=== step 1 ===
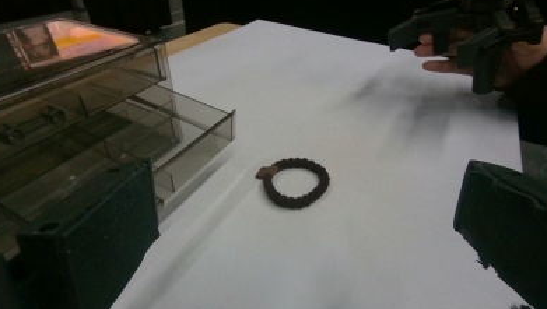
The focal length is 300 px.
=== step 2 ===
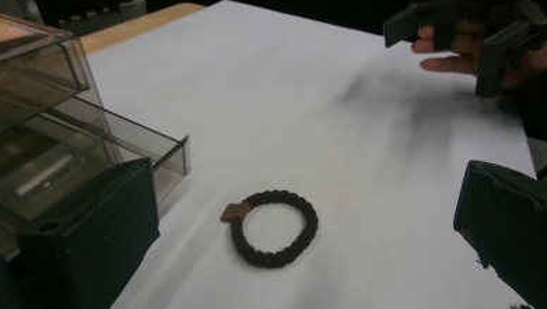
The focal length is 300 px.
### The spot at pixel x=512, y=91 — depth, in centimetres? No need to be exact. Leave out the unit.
35

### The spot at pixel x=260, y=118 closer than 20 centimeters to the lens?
No.

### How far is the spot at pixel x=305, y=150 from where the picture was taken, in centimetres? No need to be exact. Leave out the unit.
27

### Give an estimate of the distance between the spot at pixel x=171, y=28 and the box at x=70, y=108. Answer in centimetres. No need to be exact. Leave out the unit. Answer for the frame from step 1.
164

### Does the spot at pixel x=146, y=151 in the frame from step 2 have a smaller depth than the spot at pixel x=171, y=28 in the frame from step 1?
Yes.

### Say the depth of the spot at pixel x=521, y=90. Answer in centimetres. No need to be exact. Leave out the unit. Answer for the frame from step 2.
34

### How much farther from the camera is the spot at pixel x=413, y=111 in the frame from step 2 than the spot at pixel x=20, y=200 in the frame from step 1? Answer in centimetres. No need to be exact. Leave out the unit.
14

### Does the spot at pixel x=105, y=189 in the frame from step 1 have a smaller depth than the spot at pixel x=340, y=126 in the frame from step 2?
Yes.

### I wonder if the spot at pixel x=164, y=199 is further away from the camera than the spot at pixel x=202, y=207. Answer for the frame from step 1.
No.

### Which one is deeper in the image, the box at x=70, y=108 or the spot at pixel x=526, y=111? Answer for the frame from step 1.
spot at pixel x=526, y=111

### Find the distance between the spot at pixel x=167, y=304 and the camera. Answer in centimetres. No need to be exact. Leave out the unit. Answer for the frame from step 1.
19

